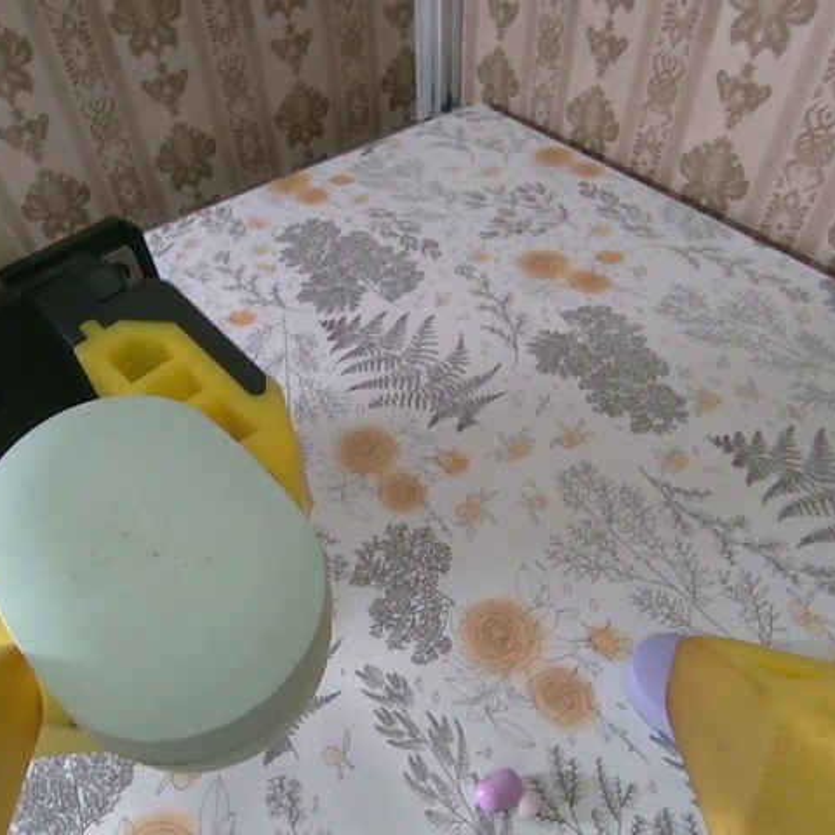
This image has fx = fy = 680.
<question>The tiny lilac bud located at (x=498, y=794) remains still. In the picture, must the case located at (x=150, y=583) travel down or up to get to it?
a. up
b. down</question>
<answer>b.</answer>
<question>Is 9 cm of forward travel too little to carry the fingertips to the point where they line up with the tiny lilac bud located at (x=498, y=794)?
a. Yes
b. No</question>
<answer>a.</answer>
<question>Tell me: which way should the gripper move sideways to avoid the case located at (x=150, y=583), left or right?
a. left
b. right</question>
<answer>b.</answer>
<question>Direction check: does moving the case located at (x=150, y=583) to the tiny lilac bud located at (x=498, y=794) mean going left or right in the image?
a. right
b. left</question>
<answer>a.</answer>
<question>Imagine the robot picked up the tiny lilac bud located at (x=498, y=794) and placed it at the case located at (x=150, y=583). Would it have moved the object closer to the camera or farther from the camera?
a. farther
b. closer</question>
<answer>b.</answer>
